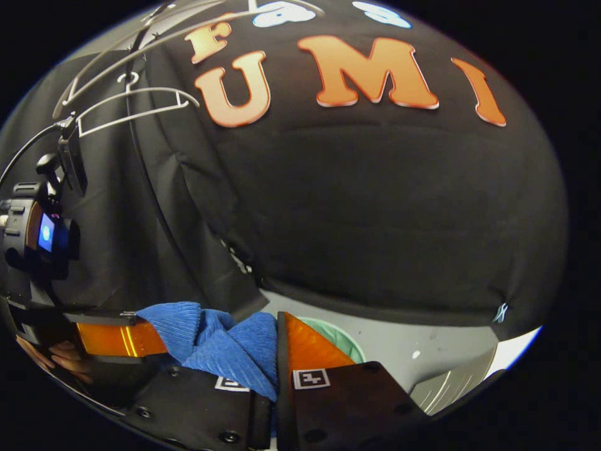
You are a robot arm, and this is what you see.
depth of the spot at pixel (320,235)
Looks like 73.7 cm.
Verify: the spot at pixel (349,88) has smaller depth from the camera than the spot at pixel (299,204). Answer yes or no.
yes
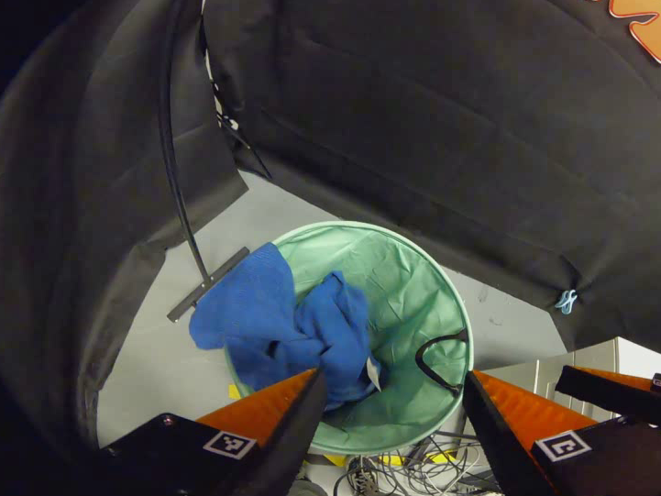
depth of the spot at pixel (196,270)
Looks like 68.0 cm.
Verify: the spot at pixel (564,351) has smaller depth from the camera than the spot at pixel (190,378). Answer yes or no.
no
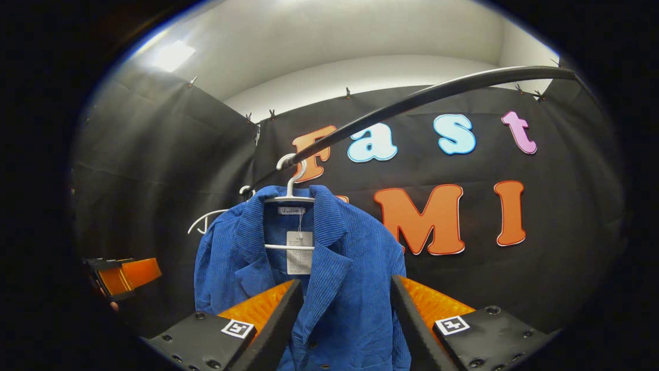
depth of the spot at pixel (288,243)
Looks like 33.5 cm.
Verify: the spot at pixel (356,155) has smaller depth from the camera than the spot at pixel (387,263). Answer yes or no.
no
